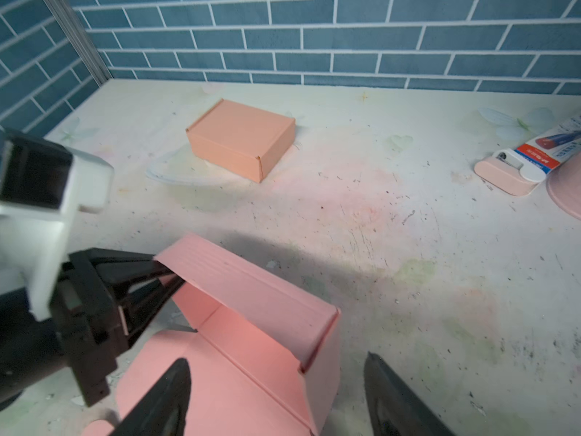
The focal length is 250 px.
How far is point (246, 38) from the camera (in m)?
0.530
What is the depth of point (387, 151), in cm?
39.7
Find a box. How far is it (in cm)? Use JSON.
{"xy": [239, 137], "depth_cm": 39.1}
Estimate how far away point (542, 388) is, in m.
0.216
